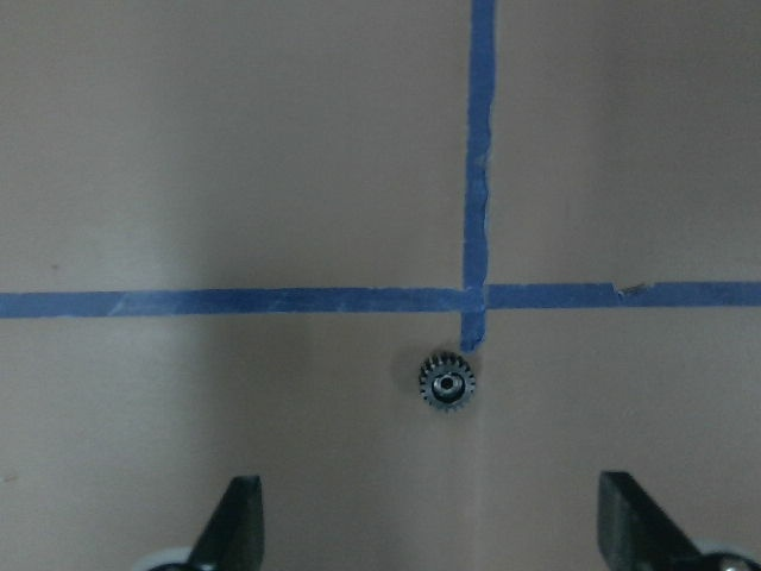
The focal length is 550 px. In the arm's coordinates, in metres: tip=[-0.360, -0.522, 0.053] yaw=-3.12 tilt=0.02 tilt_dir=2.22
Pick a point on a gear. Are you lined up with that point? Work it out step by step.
Gear: at (447, 380)
Where the gripper would land: (413, 407)
Error right in the image ≈ 0.013 m
Error up in the image ≈ 0.014 m
Image right, in the arm's axes = (cos(yaw), sin(yaw)) = (cos(-3.12), sin(-3.12)) = (-1.000, -0.022)
Image up, in the arm's axes = (-sin(yaw), cos(yaw)) = (0.022, -1.000)
Move = error right × image right + error up × image up = 0.013 × (-1.000, -0.022) + 0.014 × (0.022, -1.000) = (-0.013, -0.014) m
Goal = tip + move = (-0.360, -0.522) + (-0.013, -0.014) = (-0.373, -0.536) m
Length of the move = √((-0.013)² + (-0.014)²) = 0.019 m
Lined up (within 0.02 m)? 0.019 < 0.02, so yes
